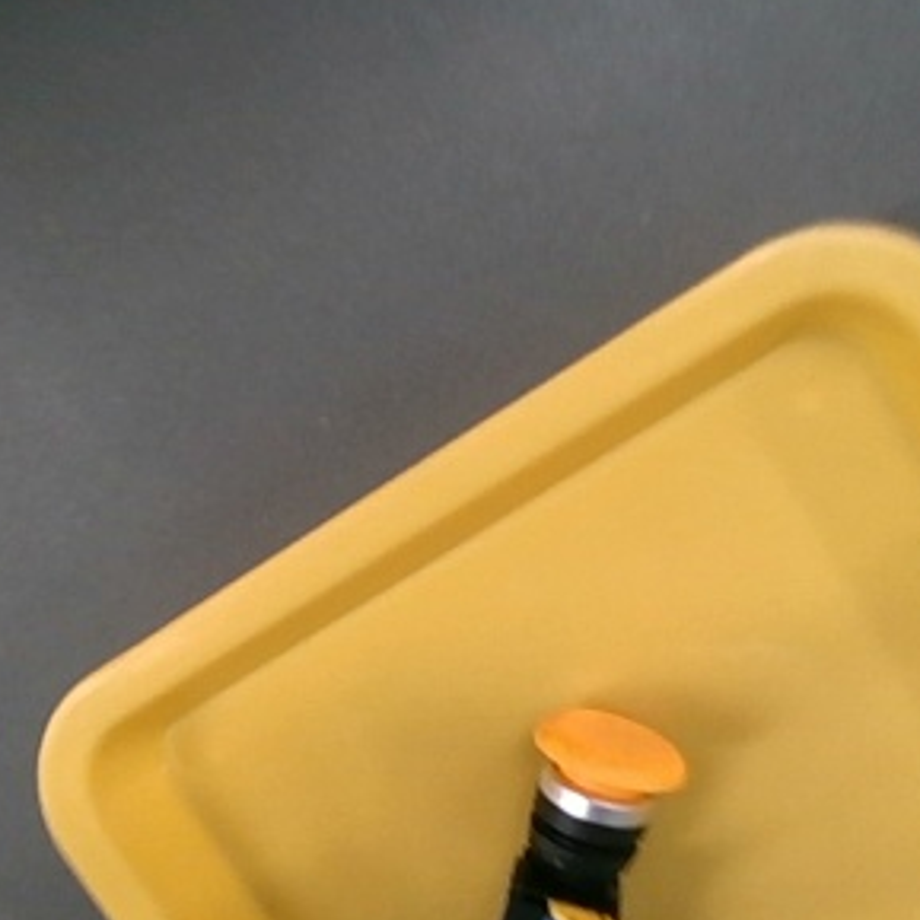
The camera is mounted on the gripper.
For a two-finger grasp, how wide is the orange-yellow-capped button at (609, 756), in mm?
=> 38
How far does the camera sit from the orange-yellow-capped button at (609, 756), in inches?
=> 11.9
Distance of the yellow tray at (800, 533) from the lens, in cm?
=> 31.0
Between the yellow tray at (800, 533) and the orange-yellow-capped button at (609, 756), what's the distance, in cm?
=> 7.4
